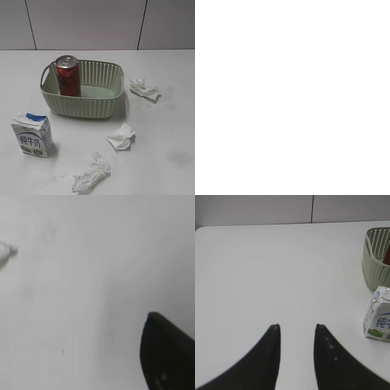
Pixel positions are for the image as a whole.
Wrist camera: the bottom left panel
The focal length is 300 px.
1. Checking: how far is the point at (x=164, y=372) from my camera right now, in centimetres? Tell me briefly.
The point at (x=164, y=372) appears at a camera distance of 10.4 centimetres.
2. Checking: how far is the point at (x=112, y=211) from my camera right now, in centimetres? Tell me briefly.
The point at (x=112, y=211) appears at a camera distance of 35.2 centimetres.
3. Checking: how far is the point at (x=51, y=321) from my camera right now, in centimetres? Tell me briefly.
The point at (x=51, y=321) appears at a camera distance of 36.2 centimetres.
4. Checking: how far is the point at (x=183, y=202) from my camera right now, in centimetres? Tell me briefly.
The point at (x=183, y=202) appears at a camera distance of 35.6 centimetres.
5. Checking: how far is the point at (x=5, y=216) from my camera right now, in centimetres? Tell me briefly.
The point at (x=5, y=216) appears at a camera distance of 34.5 centimetres.
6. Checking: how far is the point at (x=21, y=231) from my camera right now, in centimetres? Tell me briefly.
The point at (x=21, y=231) appears at a camera distance of 34.8 centimetres.
